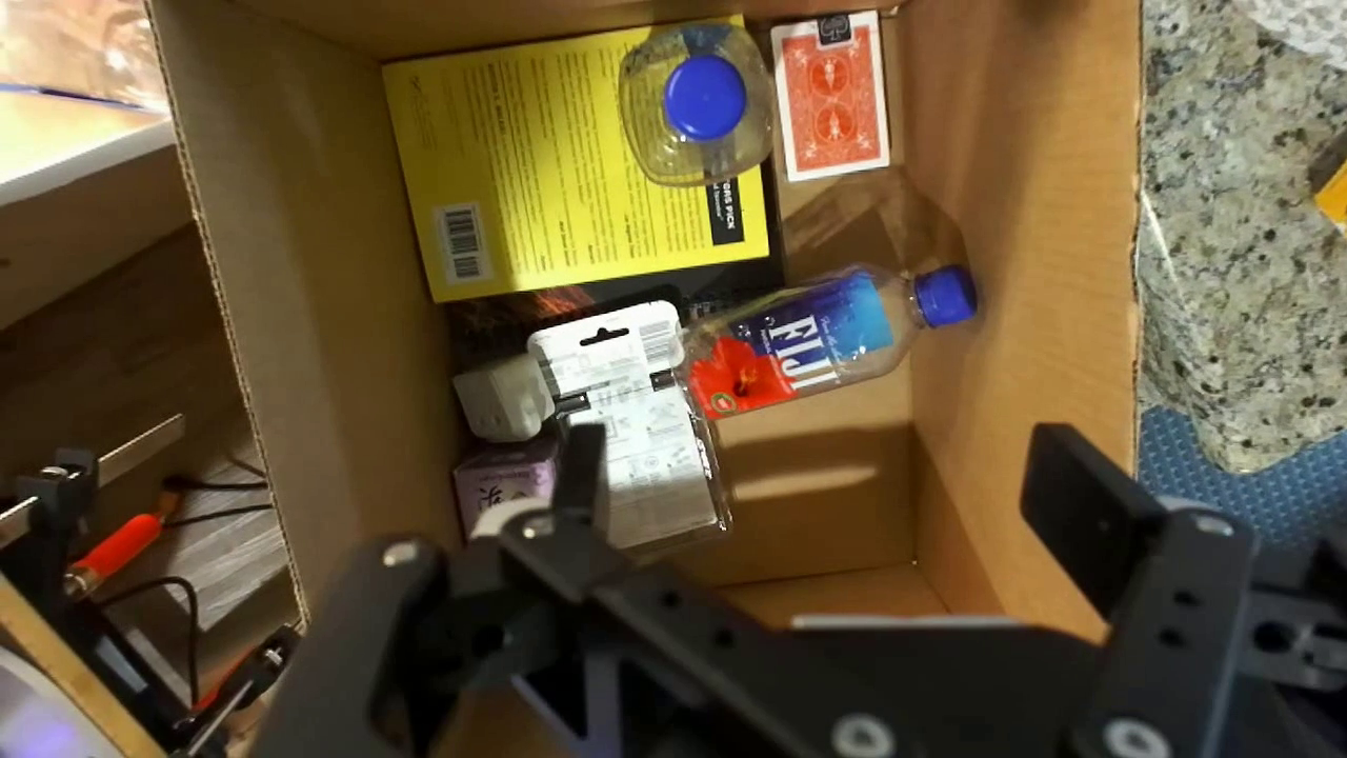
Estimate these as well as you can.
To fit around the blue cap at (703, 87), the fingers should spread three centimetres.
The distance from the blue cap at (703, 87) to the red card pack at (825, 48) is twenty-three centimetres.
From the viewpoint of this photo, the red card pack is forty-seven centimetres away.
